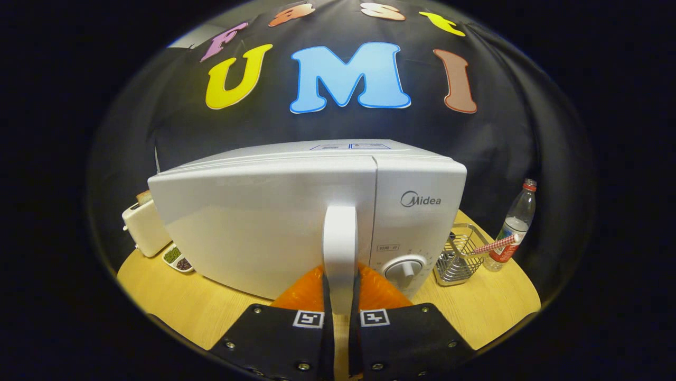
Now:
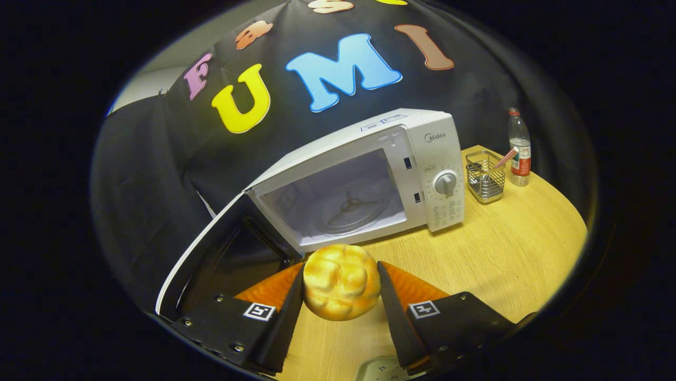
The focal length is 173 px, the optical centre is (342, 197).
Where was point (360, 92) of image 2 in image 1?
[352, 106]
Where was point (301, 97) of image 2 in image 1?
[287, 91]
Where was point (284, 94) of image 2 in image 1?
[273, 82]
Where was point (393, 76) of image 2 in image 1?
[400, 100]
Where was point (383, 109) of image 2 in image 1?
[369, 134]
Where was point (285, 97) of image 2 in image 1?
[272, 86]
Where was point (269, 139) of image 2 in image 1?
[233, 127]
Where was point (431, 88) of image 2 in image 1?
[437, 127]
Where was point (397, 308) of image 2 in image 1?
on the gripper
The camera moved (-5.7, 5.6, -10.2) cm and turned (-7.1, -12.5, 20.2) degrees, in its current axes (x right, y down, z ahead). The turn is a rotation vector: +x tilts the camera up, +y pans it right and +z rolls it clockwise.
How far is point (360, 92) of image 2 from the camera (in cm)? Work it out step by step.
In image 1: (352, 106)
Lens distortion: too large to triangulate
Depth: about 47.7 cm
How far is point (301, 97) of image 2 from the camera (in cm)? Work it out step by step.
In image 1: (287, 91)
Lens distortion: too large to triangulate
Depth: about 50.5 cm
